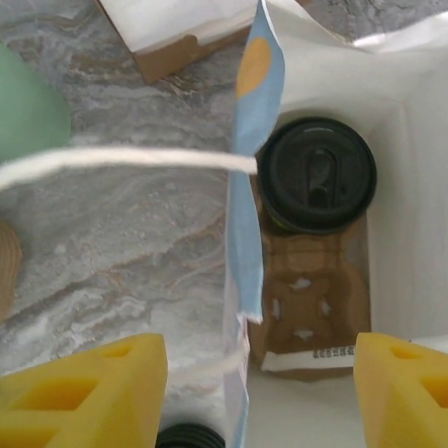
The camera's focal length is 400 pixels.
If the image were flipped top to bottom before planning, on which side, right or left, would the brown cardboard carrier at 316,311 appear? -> right
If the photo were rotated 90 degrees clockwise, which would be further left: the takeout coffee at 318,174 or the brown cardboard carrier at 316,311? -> the brown cardboard carrier
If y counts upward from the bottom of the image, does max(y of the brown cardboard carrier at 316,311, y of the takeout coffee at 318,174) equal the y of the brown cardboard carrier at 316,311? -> no
